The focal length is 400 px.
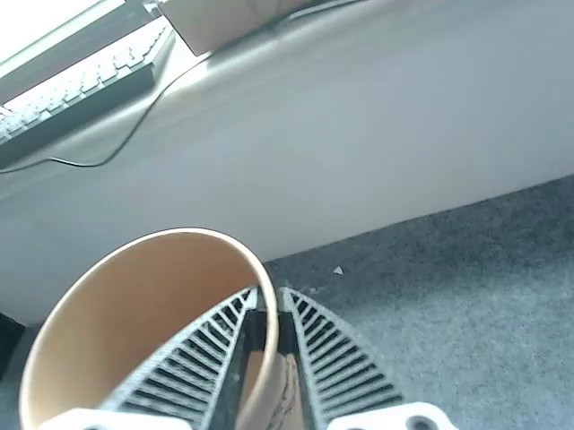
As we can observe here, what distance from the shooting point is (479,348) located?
348 mm

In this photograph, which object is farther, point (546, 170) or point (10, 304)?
point (10, 304)

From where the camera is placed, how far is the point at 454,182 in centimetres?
43.3

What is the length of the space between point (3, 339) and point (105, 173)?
0.418 meters

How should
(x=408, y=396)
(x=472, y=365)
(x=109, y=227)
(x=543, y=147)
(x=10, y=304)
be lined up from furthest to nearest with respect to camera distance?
(x=10, y=304)
(x=109, y=227)
(x=543, y=147)
(x=472, y=365)
(x=408, y=396)

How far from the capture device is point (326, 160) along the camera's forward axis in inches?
16.23

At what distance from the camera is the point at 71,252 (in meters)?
0.528

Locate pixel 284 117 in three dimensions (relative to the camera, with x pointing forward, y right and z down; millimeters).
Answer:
(373, -11, -91)

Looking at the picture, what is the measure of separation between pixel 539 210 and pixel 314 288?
0.248 meters

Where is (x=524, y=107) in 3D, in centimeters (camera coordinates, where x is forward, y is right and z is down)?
(36.3, 20.3, -9.8)

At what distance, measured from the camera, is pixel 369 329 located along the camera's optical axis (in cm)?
40.8

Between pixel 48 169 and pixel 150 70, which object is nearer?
pixel 150 70

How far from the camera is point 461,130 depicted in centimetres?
38.3

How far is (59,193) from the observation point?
1.465 feet

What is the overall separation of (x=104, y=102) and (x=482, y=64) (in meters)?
0.330

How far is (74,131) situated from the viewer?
38.5 centimetres

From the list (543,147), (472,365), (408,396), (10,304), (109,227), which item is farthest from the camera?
(10,304)

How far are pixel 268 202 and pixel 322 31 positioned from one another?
0.208m

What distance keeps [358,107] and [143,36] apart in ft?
0.740

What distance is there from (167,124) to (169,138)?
0.019m

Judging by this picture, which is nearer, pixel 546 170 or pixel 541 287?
pixel 541 287

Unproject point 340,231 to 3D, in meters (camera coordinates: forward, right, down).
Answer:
(0.493, 0.053, 0.018)

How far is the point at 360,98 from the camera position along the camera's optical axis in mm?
358
